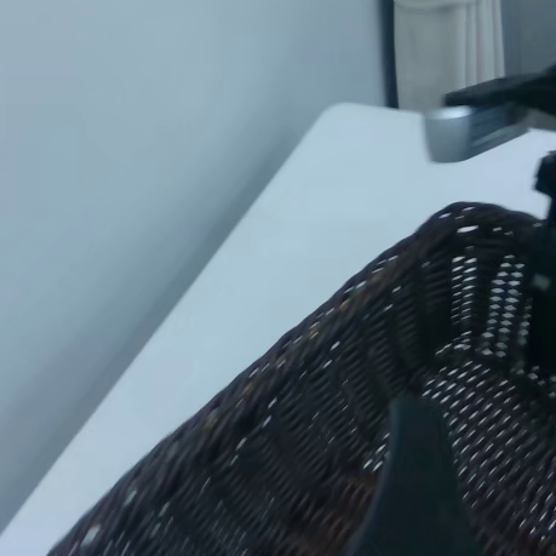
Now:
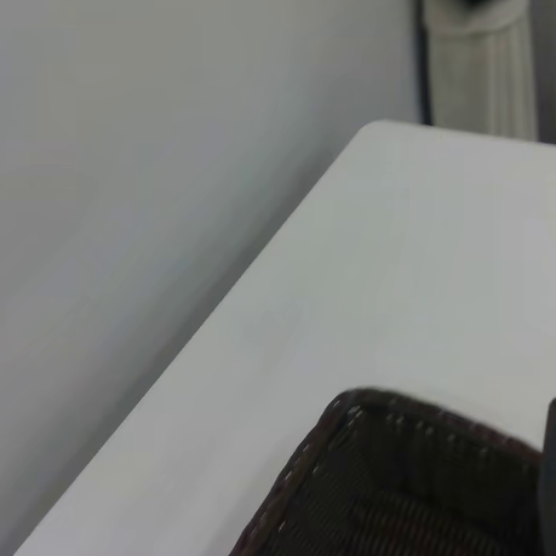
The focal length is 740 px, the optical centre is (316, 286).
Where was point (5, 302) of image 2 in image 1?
out of view
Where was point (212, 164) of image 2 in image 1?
[159, 160]
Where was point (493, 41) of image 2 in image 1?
[462, 14]
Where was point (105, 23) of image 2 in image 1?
[23, 2]
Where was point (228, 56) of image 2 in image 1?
[172, 37]
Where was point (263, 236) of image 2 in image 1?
[220, 237]
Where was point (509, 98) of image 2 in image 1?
[480, 76]
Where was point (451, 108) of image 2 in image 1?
[418, 88]
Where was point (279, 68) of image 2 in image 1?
[230, 49]
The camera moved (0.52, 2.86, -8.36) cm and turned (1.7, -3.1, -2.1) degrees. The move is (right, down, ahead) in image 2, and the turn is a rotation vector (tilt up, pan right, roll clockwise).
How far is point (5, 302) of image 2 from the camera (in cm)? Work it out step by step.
Match in image 1: out of view, so can't triangulate
Depth ≈ 63.8 cm
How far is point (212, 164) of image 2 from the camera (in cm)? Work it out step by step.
Match in image 1: (159, 160)
Lens distortion: small
Without the rotation = (159, 160) rotated by (-1.7, 3.1, 2.1) degrees = (205, 179)
Parallax in y = 179 - 164 = 15 px
Pixels from centre = 179 - 286 = -107 px
Depth = (focal length · move down - pixels from centre · move ahead) / parallax = (740 · 2.86 - (-107) · (-8.36)) / 15 = (2116.4 - 894.52) / 15 = 1221.88 / 15 = 81.5 cm
